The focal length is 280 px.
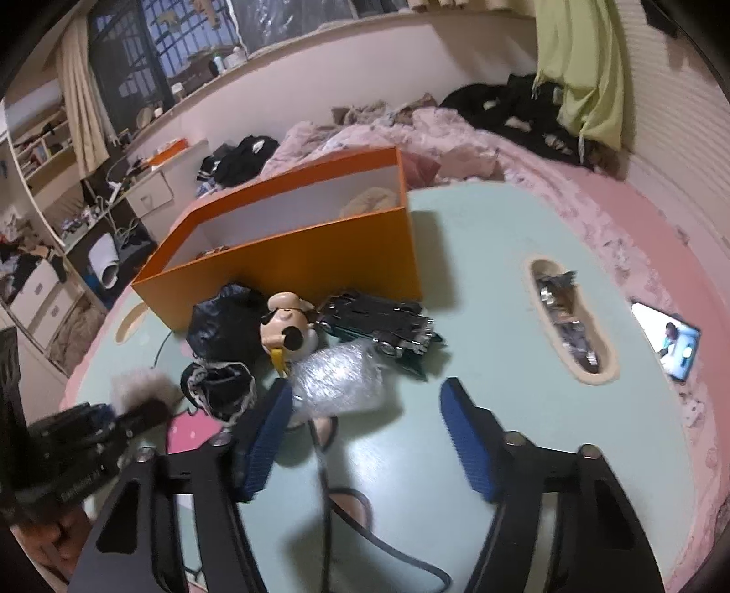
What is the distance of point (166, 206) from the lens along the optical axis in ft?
3.797

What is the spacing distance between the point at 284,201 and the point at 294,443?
251mm

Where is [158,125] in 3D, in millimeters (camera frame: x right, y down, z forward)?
(-1221, -1100, 1099)

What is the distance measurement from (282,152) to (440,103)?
73.0 cm

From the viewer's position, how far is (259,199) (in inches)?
11.52

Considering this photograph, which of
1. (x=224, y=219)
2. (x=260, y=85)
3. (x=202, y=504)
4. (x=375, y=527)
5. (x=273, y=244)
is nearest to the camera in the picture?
(x=202, y=504)

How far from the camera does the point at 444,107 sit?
3.046ft

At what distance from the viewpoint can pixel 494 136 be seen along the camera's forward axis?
0.673 m

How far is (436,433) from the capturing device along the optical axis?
13.4cm

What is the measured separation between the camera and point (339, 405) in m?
0.136

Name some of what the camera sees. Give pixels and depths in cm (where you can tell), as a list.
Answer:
- box (296,255): 17.9 cm
- bubble-wrapped cup (337,378): 13.9 cm
- lit phone (666,340)
- pompom (141,387)
- toy car (383,324): 15.8 cm

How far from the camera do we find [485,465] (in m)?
0.065

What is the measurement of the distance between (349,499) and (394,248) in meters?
0.147

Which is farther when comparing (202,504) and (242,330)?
(242,330)

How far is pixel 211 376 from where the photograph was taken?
0.152 meters

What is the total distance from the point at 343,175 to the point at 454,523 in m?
0.304

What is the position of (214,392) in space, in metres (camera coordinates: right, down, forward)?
(-0.085, 0.051, 0.144)
